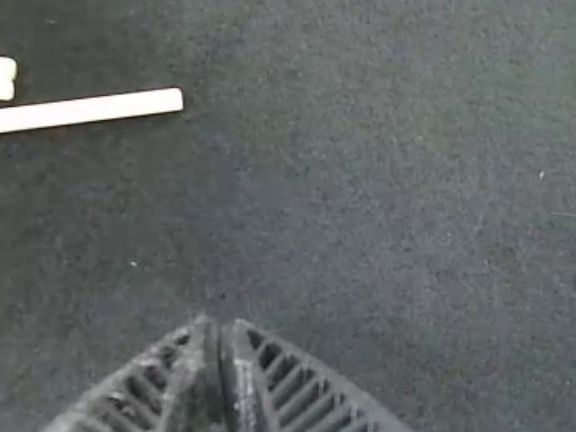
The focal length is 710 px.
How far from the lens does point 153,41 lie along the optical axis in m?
0.194

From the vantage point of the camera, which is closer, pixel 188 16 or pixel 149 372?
pixel 149 372

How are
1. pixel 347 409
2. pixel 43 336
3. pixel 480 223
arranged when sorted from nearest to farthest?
pixel 347 409 < pixel 43 336 < pixel 480 223

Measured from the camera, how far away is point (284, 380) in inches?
4.59

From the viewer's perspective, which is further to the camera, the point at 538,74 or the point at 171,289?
the point at 538,74

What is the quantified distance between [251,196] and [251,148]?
0.013 m

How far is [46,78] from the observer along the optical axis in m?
0.184

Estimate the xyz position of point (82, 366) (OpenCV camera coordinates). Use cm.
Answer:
(-4.6, 3.4, 16.0)

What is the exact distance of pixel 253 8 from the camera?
0.204 meters

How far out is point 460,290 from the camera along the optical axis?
0.184m

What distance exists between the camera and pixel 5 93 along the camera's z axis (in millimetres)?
178

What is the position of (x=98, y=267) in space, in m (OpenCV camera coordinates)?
(-0.045, 0.012, 0.169)

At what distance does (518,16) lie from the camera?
22.1cm

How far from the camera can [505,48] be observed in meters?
0.215

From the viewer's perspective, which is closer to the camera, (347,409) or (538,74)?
(347,409)

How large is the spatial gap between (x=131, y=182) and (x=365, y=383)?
0.076m

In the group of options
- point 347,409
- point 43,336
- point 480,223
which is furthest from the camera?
point 480,223

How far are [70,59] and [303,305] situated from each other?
88 mm

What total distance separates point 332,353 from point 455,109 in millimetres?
80

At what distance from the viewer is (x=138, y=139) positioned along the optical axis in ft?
0.600

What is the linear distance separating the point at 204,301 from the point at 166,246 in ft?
0.054

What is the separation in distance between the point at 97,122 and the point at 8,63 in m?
0.026

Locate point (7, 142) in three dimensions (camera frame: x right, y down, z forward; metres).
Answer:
(-0.069, -0.018, 0.176)
